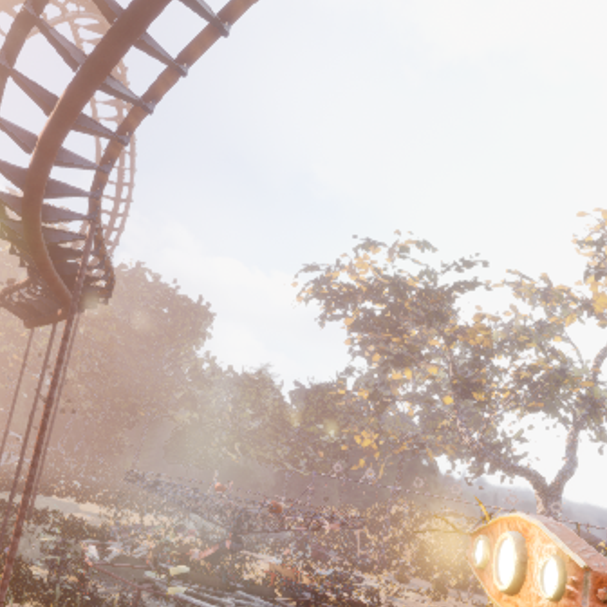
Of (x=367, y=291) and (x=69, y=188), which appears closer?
(x=69, y=188)

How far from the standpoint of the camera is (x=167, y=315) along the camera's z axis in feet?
257

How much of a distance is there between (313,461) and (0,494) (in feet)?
166

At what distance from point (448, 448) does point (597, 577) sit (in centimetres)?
5974

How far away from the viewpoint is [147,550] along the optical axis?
78.6ft

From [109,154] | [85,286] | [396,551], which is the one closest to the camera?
[109,154]

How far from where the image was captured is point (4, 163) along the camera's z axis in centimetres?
1024

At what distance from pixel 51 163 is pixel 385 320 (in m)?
42.2

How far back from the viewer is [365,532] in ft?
177

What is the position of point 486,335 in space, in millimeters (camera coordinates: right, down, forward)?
(13858, 2811, 47186)

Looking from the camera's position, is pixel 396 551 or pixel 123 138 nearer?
pixel 123 138

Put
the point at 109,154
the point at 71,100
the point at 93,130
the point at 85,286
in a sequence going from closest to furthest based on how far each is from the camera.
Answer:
the point at 71,100
the point at 93,130
the point at 109,154
the point at 85,286

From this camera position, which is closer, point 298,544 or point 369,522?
point 298,544

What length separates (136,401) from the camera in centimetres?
7419

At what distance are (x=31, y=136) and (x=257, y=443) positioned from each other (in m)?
71.7

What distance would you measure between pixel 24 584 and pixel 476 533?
18.1 m

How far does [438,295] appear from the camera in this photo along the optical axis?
4502 centimetres

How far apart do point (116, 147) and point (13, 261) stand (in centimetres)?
7389

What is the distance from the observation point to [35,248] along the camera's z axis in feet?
37.5

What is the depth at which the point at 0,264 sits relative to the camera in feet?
250

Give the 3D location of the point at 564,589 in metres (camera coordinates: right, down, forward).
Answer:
(1.40, 1.58, 3.18)

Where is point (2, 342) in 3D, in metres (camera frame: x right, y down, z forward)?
(-38.78, 5.04, 69.80)

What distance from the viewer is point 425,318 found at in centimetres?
4750
